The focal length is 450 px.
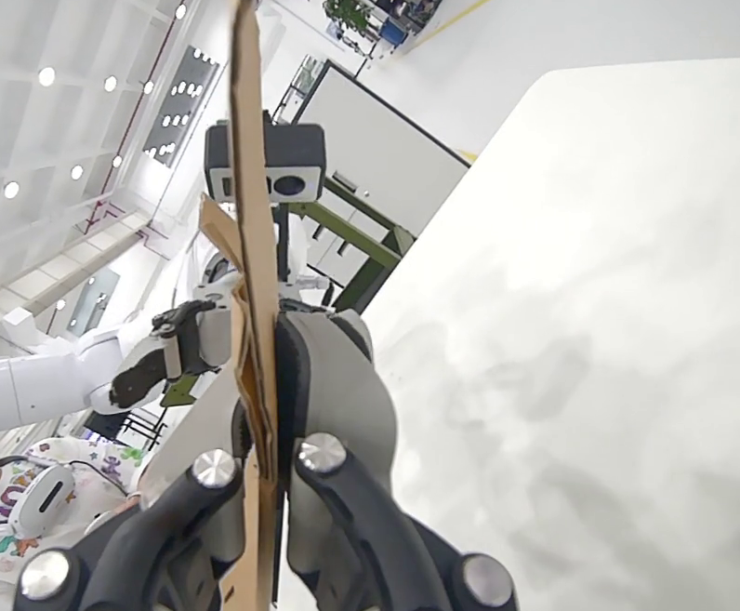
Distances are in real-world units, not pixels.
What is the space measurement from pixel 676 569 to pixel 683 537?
0.014 m

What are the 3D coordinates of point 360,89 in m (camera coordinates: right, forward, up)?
(-0.034, 1.389, 0.656)

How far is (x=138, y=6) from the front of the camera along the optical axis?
487.2 cm

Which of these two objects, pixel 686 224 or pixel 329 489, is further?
pixel 686 224

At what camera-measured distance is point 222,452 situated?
82 mm

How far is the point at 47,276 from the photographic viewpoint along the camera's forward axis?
5.384 metres

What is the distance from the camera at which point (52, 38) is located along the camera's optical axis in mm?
4232

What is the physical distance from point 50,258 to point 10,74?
8.417ft

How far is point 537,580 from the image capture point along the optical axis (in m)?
0.235

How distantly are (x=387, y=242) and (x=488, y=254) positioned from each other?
0.643 m

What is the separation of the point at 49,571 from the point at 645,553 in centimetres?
23.4

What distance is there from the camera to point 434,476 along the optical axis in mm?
352

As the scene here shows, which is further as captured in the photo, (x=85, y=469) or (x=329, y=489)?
(x=85, y=469)

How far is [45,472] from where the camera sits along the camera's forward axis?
78.2 cm

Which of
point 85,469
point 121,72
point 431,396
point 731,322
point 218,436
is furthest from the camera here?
point 121,72

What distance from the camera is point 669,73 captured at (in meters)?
0.362

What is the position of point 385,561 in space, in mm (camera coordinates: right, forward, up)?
(3, 66, -39)

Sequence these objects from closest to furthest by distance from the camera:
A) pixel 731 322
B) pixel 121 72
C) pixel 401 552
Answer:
pixel 401 552, pixel 731 322, pixel 121 72

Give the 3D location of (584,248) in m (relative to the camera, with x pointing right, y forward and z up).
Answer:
(0.152, 0.347, 0.041)

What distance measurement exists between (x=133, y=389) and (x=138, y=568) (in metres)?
0.177

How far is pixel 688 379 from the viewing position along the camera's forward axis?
232mm

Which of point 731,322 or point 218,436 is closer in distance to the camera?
point 218,436

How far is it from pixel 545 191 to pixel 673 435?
263mm
